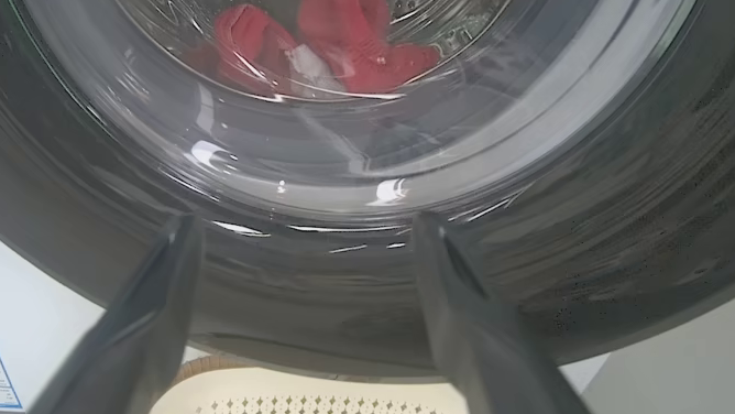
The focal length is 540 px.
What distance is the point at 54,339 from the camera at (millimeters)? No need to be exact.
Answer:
around 416mm
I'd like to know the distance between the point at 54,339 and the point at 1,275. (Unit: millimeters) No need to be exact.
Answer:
around 78mm
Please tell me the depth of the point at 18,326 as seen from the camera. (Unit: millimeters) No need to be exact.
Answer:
around 403mm
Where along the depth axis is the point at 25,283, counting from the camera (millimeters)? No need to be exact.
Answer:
around 373mm
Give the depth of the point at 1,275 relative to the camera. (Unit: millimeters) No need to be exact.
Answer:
around 366mm
